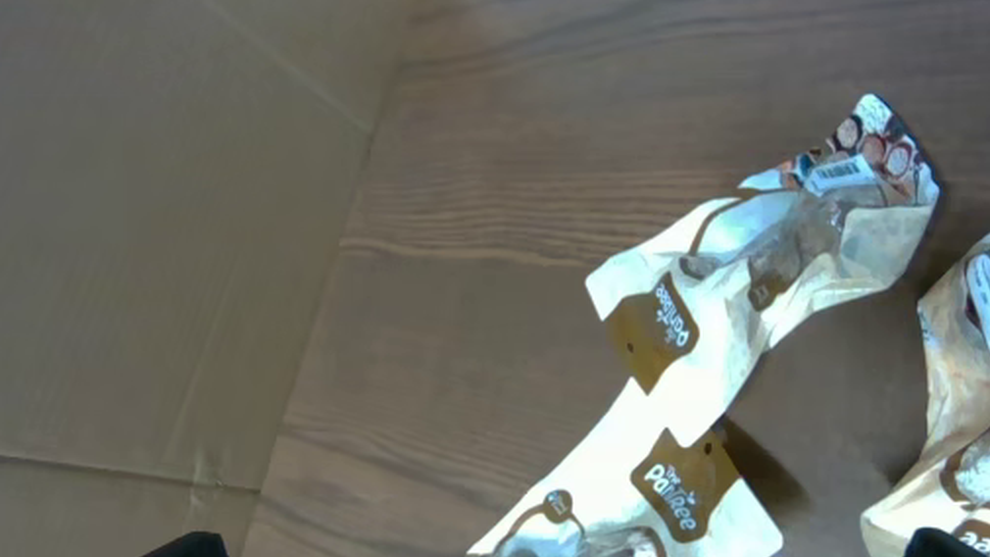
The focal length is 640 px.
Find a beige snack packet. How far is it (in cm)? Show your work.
Position in the image: (787, 248)
Opposite edges: (627, 365), (929, 171)
Apparent size = √((929 − 627)² + (365 − 171)²) = 359 px
True size ≈ 21.0 cm
Distance = focal length × true size ÷ apparent size = 640 × 21.0 ÷ 359 = 37.4 cm
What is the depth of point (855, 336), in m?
0.38
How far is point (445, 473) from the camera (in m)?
0.51
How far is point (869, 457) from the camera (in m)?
0.36
